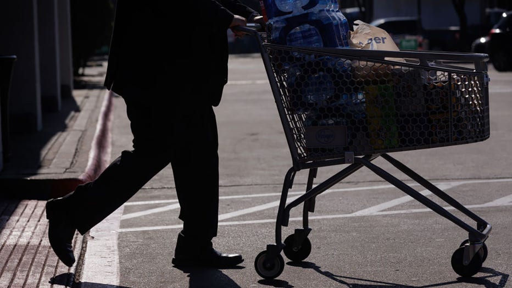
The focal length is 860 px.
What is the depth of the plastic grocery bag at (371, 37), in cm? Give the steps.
Edges: (349, 45), (399, 48)
Real size ≈ 26.6 cm
Apparent size = √((399 - 349)² + (48 - 45)²) = 50 px
Depth = focal length × real size / apparent size = 860 × 26.6 / 50 = 457.5 cm
